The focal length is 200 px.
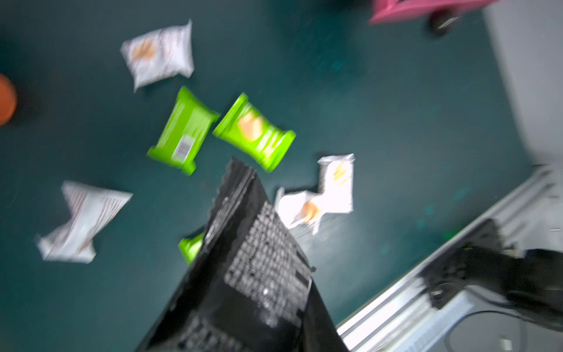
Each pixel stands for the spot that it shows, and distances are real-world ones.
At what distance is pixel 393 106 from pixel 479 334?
16.96 inches

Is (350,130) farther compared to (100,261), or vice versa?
(350,130)

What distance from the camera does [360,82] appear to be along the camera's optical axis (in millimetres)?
310

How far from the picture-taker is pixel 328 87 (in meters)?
0.29

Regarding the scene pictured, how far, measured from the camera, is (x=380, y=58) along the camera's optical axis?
320 mm

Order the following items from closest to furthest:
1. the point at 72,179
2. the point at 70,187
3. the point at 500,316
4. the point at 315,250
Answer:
the point at 70,187, the point at 72,179, the point at 315,250, the point at 500,316

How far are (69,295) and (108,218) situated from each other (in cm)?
8.9

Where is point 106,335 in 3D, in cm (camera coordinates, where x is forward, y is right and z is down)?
(21.9, -19.0, 17.2)

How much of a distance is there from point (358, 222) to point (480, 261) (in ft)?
0.71

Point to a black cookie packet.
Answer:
(259, 274)

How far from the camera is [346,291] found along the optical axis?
300 mm

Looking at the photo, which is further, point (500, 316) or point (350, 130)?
point (500, 316)

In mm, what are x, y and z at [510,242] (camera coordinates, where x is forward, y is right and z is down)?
(401, 473, 138)

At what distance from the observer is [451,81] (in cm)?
36.2

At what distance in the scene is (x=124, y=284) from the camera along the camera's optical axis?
0.22 meters

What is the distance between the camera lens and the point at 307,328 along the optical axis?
6.3cm

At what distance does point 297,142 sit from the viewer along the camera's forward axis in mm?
280

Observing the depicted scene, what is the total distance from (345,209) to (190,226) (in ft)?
0.69
